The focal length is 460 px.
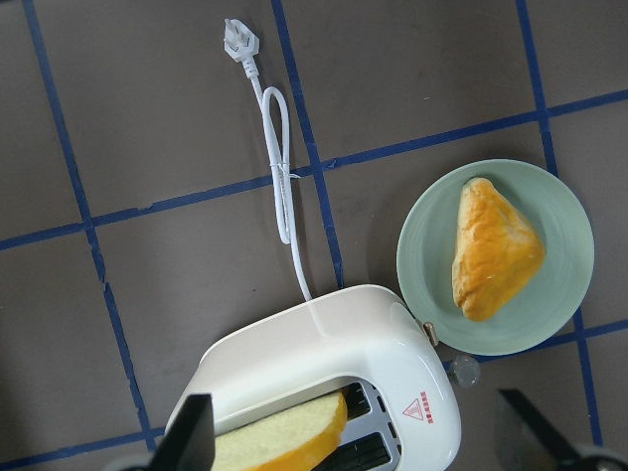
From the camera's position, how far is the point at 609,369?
0.498 meters

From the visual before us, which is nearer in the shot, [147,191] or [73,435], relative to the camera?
[147,191]

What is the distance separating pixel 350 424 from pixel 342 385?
0.032 metres

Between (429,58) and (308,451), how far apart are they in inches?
14.99

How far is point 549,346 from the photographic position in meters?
0.495

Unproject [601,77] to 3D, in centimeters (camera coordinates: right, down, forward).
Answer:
(29.4, -16.2, 46.2)

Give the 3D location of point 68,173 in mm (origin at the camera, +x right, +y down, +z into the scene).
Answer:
(-255, -64, 477)

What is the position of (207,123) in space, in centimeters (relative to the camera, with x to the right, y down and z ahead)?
(-10.9, -11.5, 47.1)

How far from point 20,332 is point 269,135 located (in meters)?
0.344

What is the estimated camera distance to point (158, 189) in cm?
47.9

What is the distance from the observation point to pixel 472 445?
20.07 inches

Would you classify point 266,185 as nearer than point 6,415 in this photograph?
Yes

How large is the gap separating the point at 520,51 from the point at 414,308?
282 mm

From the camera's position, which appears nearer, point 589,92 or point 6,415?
point 589,92

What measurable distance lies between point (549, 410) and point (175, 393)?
41.2cm

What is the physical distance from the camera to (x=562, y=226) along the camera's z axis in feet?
1.542

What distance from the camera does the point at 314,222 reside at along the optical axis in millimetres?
482

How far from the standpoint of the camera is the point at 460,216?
0.456 m

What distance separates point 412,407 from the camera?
0.335 meters

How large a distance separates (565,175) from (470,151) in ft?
0.341

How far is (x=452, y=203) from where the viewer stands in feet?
1.548
